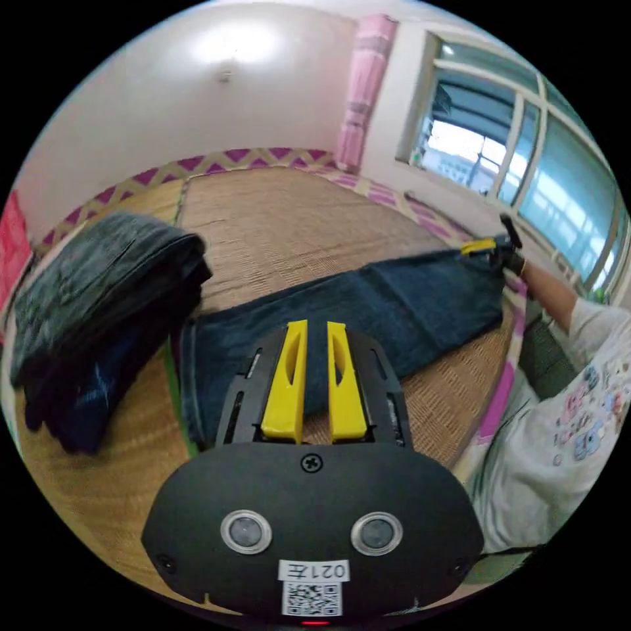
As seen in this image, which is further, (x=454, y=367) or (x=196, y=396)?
(x=454, y=367)

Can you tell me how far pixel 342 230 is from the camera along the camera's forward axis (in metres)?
0.525

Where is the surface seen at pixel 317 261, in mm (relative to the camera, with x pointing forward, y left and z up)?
(398, 7, 131)

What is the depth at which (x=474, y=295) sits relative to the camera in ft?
1.353

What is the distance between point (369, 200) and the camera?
0.823 meters

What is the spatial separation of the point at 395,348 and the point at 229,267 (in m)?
0.352

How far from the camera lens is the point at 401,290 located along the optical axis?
360 mm

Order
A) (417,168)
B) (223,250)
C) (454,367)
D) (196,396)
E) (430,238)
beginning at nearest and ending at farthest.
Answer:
(196,396) → (454,367) → (223,250) → (430,238) → (417,168)

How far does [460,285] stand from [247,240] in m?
0.593

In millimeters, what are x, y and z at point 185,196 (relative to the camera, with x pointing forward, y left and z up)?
(661, 686, 635)

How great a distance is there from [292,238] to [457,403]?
50.9 centimetres

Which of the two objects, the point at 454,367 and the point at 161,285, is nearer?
the point at 161,285

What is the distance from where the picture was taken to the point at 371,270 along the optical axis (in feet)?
1.276

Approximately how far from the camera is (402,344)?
28.5 cm

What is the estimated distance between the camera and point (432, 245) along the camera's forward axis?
589 mm

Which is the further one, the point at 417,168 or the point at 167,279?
the point at 417,168

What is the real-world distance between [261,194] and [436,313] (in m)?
0.835

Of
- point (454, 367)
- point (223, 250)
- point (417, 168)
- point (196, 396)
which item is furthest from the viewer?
point (417, 168)

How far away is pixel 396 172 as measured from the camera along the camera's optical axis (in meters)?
1.187

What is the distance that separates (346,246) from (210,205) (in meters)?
0.589

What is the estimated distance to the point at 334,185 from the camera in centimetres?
97.4

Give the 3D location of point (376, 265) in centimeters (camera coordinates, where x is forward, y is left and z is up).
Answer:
(40.3, -12.9, 12.8)

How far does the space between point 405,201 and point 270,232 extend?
112.0cm
